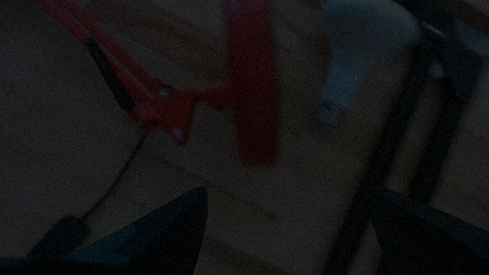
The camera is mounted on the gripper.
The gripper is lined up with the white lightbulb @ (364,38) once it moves 7 cm right and 6 cm up.
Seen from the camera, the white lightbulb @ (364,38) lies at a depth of 25 cm.
